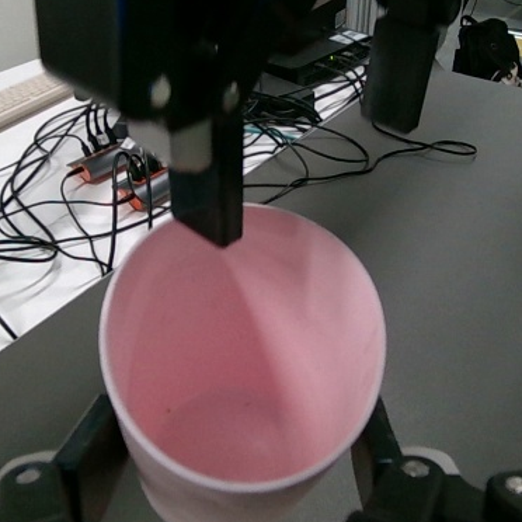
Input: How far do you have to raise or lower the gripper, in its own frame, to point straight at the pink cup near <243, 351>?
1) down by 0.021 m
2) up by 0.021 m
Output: 2)
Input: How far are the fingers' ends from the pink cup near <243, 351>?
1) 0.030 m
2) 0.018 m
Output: 1)
